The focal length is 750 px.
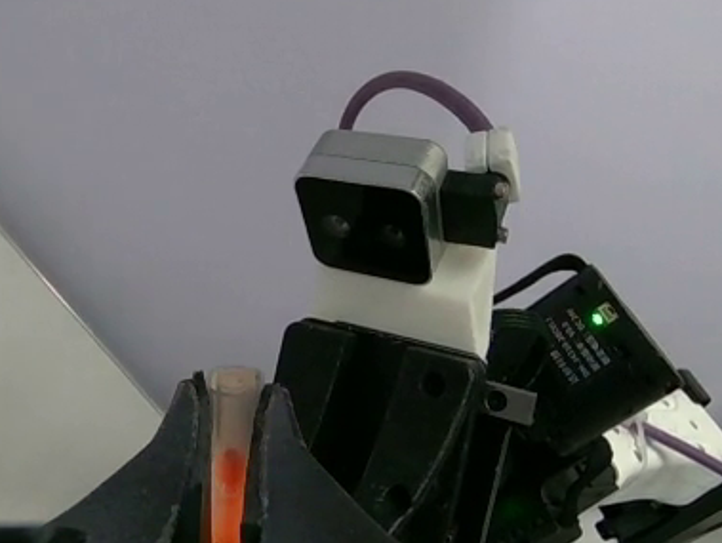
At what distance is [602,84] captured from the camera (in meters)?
0.750

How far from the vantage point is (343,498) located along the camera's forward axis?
0.090 meters

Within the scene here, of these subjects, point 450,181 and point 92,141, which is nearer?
point 450,181

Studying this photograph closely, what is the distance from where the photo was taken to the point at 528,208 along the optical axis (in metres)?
0.782

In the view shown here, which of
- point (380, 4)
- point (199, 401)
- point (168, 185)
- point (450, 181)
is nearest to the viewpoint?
point (199, 401)

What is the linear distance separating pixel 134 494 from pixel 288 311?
2.397ft

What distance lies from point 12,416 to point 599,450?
1.529 feet

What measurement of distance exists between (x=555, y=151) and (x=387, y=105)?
0.561 feet

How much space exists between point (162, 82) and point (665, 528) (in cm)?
60.3

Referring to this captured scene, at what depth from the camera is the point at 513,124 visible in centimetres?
76.2

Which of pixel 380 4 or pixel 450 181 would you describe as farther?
pixel 380 4

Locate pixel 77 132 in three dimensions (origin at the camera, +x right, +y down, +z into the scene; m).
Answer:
(-0.303, -0.149, 0.774)

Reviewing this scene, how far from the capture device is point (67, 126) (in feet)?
2.539

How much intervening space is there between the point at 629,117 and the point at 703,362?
0.269 metres

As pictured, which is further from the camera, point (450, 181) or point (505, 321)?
point (505, 321)

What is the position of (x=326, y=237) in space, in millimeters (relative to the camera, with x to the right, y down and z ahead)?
(-11, -11, 237)

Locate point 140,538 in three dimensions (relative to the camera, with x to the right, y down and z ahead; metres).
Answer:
(-0.022, 0.027, 0.072)

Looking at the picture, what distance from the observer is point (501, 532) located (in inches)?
13.19

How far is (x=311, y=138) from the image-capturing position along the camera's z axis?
77.0 centimetres

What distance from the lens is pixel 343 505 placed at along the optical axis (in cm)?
8.7

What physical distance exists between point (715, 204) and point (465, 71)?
277mm

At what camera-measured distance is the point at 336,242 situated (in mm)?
236

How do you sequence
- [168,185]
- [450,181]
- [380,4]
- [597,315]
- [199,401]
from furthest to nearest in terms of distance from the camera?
[168,185] > [380,4] > [597,315] > [450,181] > [199,401]
